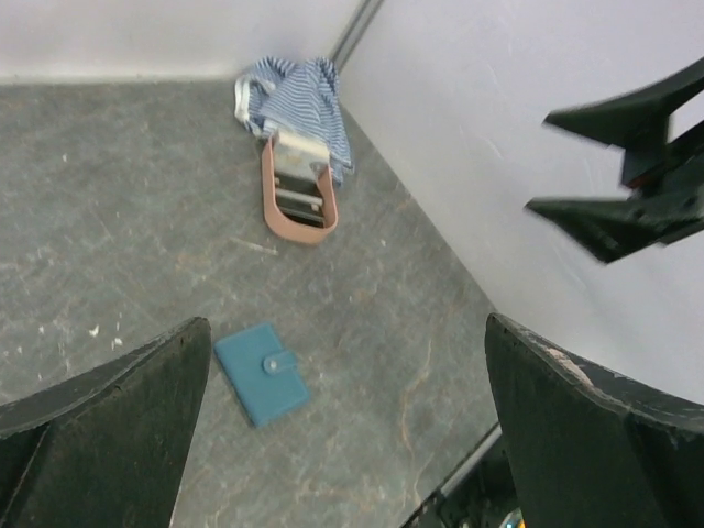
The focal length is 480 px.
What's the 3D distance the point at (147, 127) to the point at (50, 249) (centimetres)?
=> 24.1 cm.
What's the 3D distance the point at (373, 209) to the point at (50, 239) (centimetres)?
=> 48.5 cm.
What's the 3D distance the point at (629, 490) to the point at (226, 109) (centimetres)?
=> 79.5 cm.
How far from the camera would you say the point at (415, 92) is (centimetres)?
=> 88.5 cm.
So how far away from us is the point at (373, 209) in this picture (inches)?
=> 32.5 in.
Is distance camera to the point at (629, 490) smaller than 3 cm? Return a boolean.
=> False
